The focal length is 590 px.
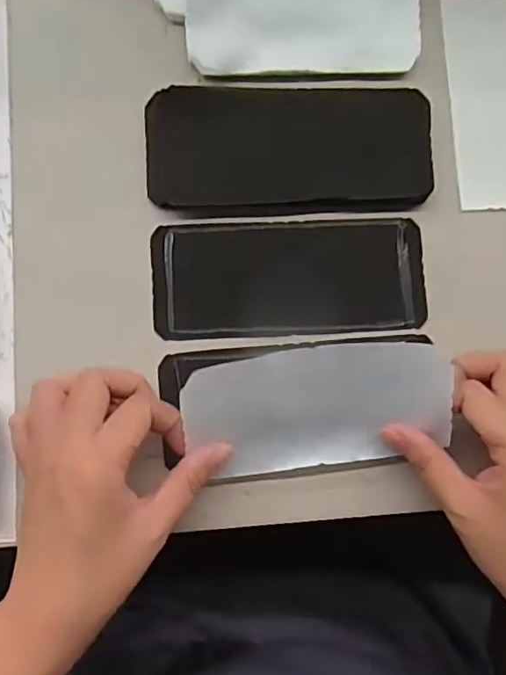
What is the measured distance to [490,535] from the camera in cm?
29.4

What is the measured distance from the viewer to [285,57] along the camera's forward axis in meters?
0.374

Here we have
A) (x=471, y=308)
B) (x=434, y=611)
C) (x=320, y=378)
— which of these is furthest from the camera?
(x=434, y=611)

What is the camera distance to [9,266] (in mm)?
353

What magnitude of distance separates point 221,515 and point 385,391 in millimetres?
118

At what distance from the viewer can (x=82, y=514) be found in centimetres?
27.4

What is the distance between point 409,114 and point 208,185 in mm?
133

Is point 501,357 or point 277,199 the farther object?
point 277,199

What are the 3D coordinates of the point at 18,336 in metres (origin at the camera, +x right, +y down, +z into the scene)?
(-0.138, -0.001, 0.347)

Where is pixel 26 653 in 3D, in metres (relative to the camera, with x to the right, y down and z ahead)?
(-0.103, 0.144, 0.265)

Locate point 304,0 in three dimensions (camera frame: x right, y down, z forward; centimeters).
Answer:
(3.2, -20.8, 36.8)

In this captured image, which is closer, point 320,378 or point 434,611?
point 320,378

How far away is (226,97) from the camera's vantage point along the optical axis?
359 millimetres

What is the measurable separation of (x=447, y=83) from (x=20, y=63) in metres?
0.269

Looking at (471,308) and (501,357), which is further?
(471,308)

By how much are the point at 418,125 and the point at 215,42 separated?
13.5 cm

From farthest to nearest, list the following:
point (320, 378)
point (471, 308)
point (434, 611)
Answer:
point (434, 611) > point (471, 308) > point (320, 378)

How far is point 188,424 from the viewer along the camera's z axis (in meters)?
0.307

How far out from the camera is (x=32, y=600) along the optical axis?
0.274 meters

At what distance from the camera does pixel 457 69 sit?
38.2 centimetres

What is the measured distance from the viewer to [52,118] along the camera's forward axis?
0.369 meters

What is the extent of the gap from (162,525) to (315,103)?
0.263 metres

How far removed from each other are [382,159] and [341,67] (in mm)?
67
